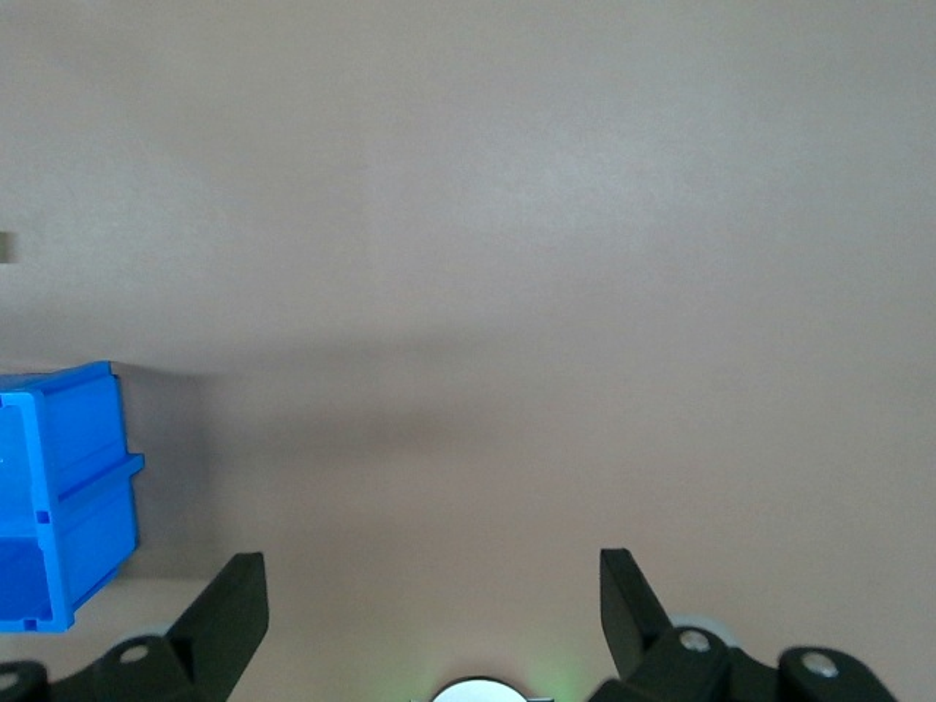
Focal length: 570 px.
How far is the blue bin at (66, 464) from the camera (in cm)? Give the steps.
Actual size: about 26.2 cm
Edges: (71, 369), (71, 625)
Size in pixels = 625 - 369 = 256 px
Depth = focal length * actual size / size in pixels = 570 * 26.2 / 256 = 58.3 cm
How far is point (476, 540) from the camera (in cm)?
69.4
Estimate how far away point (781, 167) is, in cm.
60.3
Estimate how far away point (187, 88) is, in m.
0.612
